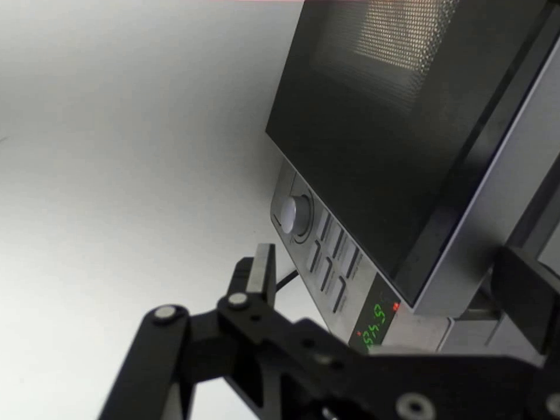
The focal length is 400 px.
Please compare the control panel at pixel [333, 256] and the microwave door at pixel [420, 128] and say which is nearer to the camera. Pretty sure it's the microwave door.
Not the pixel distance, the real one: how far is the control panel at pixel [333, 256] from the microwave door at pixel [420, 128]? My estimate is 115 millimetres.
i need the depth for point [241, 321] Looks like 107 millimetres.
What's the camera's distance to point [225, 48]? It's 328 millimetres away.
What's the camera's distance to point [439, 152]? Approximately 159 millimetres.
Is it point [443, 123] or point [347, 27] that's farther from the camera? That's point [347, 27].
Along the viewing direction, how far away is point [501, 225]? The depth is 146 millimetres.
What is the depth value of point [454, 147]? It's 151 millimetres away.
